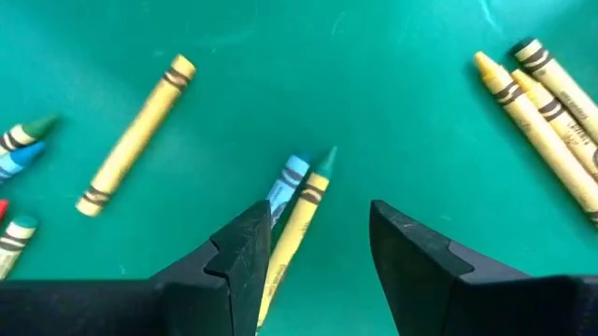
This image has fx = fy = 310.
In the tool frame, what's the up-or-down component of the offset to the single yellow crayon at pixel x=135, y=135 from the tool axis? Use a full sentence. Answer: On the wrist cam picture, the single yellow crayon at pixel x=135, y=135 is away from where the fingers aim, vertically, by 21 mm up.
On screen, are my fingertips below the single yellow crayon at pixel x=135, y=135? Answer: Yes.
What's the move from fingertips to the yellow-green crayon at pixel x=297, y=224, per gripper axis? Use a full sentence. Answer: The end effector reaches the yellow-green crayon at pixel x=297, y=224 with its fingertips after moving 10 mm to the left, 10 mm down and 12 mm forward.
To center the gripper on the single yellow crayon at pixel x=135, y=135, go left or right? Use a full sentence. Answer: Relative to my fingers, the single yellow crayon at pixel x=135, y=135 is on my left.
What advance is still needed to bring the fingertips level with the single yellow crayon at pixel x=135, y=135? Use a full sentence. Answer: The approach depth from the fingertips to the single yellow crayon at pixel x=135, y=135 is about 33 mm.
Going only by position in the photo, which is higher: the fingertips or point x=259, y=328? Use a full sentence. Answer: In the photo, the fingertips appear higher than point x=259, y=328.
